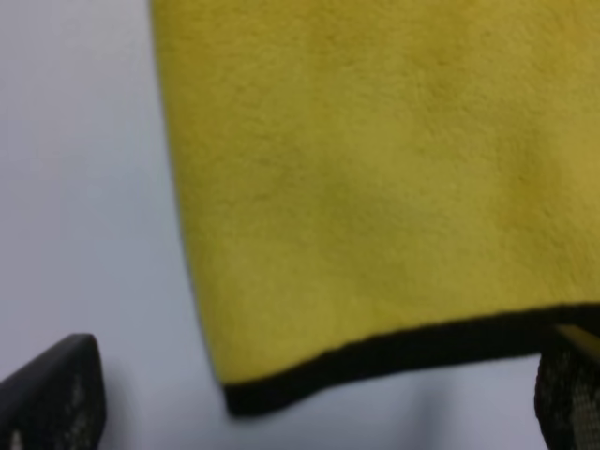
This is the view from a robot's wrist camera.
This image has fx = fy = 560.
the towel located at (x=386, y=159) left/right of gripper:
right
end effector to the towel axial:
5.4 cm
